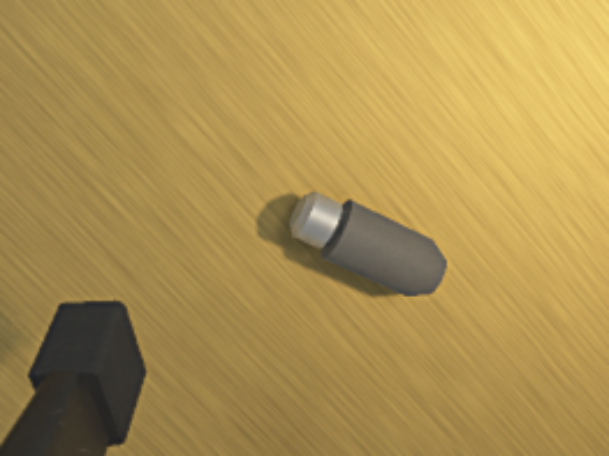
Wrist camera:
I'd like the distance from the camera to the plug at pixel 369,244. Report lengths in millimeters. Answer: 277 mm
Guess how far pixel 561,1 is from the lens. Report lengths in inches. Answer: 11.9 in
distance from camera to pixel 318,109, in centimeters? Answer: 29.0 cm
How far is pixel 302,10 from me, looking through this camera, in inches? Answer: 11.2 in
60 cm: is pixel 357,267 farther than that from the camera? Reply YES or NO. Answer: NO
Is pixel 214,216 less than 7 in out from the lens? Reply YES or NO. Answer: NO
